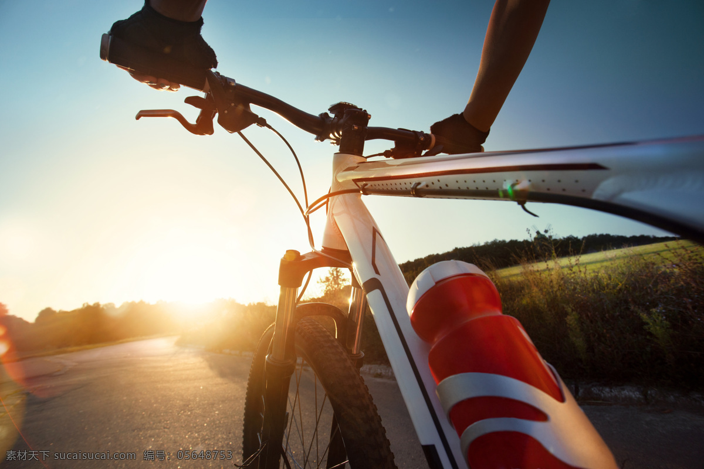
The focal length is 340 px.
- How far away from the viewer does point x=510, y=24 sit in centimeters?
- 35.2 cm
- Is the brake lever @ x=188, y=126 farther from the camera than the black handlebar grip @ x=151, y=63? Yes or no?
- yes
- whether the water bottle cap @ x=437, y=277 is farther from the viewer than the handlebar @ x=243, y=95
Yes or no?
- no
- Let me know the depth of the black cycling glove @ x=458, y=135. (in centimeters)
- 46.1 cm
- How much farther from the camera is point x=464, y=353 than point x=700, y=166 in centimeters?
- 7.4 cm
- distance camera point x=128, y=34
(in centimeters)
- 36.8 cm
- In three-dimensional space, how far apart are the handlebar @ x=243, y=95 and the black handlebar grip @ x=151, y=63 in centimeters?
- 11.0 cm
